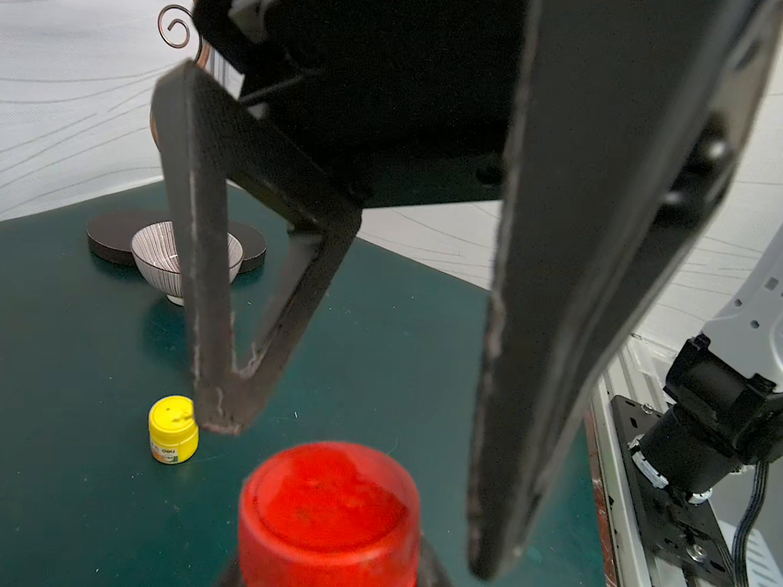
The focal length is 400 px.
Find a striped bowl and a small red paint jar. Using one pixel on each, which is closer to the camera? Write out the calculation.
Striped bowl: at (153, 241), depth ≈ 42.9 cm
Small red paint jar: at (330, 500), depth ≈ 7.4 cm
Comparison: 7.4 < 42.9
Closer: small red paint jar
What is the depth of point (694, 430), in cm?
33.9
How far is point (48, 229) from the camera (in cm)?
48.6
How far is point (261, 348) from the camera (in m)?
0.12
